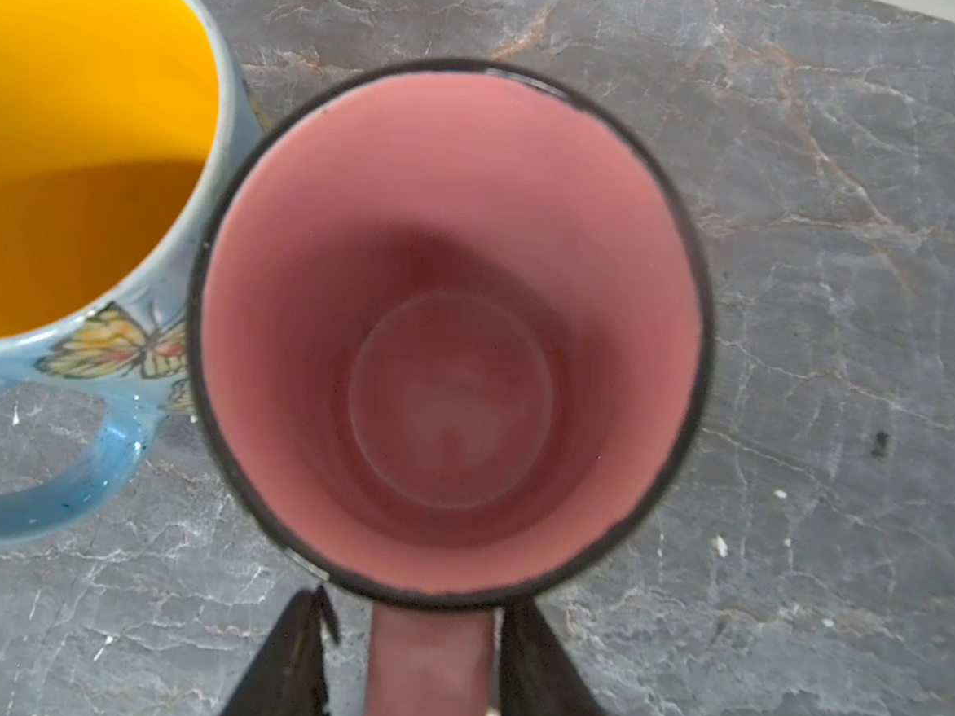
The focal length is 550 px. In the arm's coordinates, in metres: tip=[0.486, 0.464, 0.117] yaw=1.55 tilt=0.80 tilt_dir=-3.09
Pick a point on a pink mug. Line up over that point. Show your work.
Pink mug: at (426, 169)
Spot straight below the gripper: (403, 616)
Error right in the picture ≈ 0.005 m
Error up in the picture ≈ 0.079 m
Picture right, in the arm's axes = (cos(yaw), sin(yaw)) = (cos(1.55), sin(1.55)) = (0.021, 1.000)
Picture up, in the arm's axes = (-sin(yaw), cos(yaw)) = (-1.000, 0.021)
Move = error right * picture right + error up * picture up = 0.005 * (0.021, 1.000) + 0.079 * (-1.000, 0.021) = (-0.079, 0.007) m
Goal = tip + move = (0.486, 0.464) + (-0.079, 0.007) = (0.407, 0.471) m
Distance to move = sqrt((-0.079)^2 + 0.007^2) = 0.079 m
Lined up to begin with (within 0.02 m)? 0.079 >= 0.02, so no
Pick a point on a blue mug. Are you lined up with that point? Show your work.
Blue mug: at (46, 131)
Spot straight below the gripper: (403, 616)
Error right in the picture ≈ -0.096 m
Error up in the picture ≈ 0.106 m
Picture right, in the arm's axes = (cos(yaw), sin(yaw)) = (cos(1.55), sin(1.55)) = (0.021, 1.000)
Picture up, in the arm's axes = (-sin(yaw), cos(yaw)) = (-1.000, 0.021)
Move = error right * picture right + error up * picture up = -0.096 * (0.021, 1.000) + 0.106 * (-1.000, 0.021) = (-0.108, -0.094) m
Goal = tip + move = (0.486, 0.464) + (-0.108, -0.094) = (0.378, 0.370) m
Distance to move = sqrt((-0.108)^2 + (-0.094)^2) = 0.143 m
Lined up (within 0.02 m)? 0.143 >= 0.02, so no
